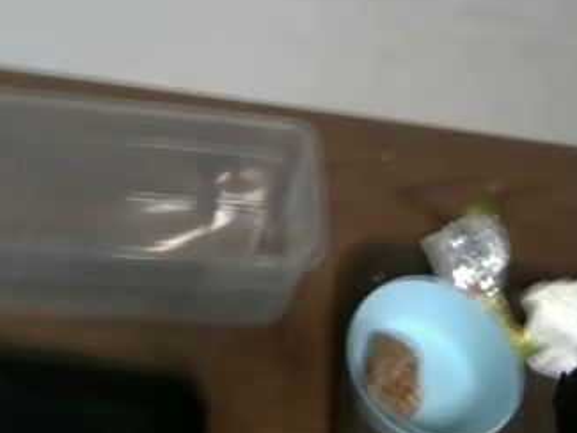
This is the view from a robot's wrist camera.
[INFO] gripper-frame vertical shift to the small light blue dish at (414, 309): 19.7 centimetres down
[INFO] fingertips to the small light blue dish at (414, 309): 35.6 centimetres
